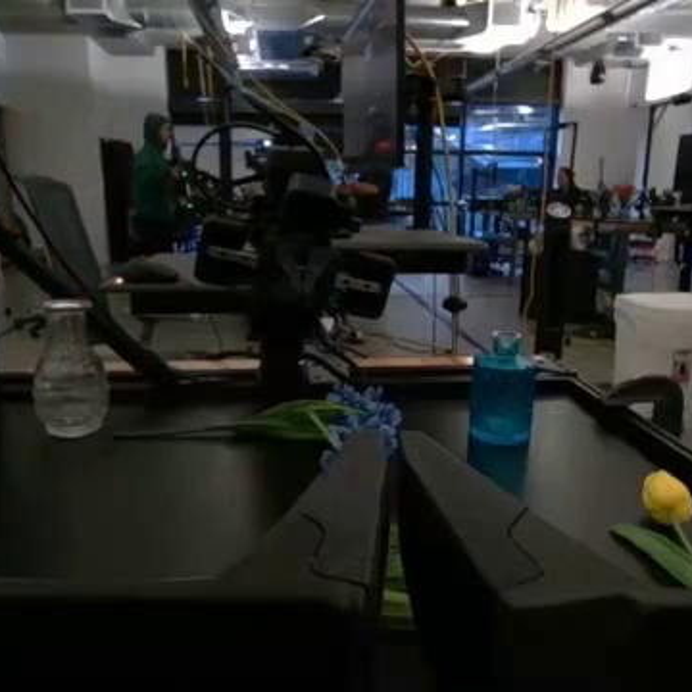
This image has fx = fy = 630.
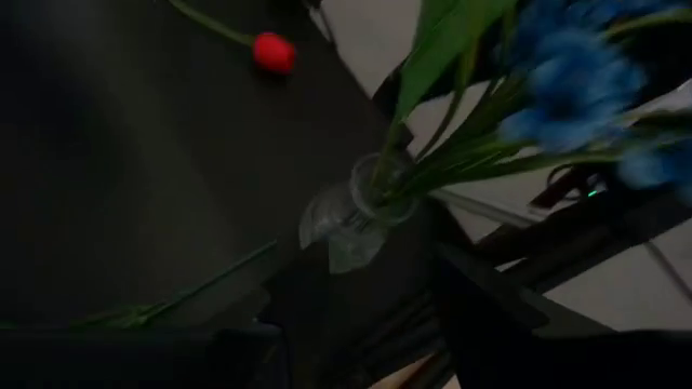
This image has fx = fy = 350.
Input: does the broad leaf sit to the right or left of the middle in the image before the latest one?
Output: Right.
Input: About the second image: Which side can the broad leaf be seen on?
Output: Right.
